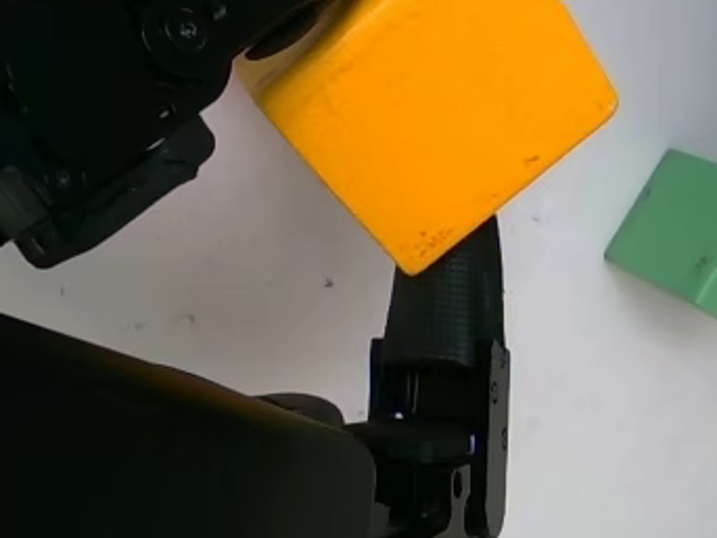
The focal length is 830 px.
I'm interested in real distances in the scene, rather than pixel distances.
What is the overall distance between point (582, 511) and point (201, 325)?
0.219 m

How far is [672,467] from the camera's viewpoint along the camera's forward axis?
0.406 m

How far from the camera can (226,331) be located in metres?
0.266

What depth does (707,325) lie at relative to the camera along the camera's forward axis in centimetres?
37.4

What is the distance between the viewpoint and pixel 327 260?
27.2 centimetres

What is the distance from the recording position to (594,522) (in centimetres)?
39.5

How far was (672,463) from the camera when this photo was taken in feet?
1.326

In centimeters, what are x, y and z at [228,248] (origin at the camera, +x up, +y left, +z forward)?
(0.7, 4.1, 25.4)

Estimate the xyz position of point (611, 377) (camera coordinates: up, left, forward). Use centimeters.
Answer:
(-4.6, -10.7, 35.9)

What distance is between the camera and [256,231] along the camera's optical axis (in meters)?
0.256

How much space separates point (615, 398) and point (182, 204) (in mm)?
219

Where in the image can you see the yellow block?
(431, 70)

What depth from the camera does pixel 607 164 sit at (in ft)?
1.020

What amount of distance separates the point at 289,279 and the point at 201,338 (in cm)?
3.4
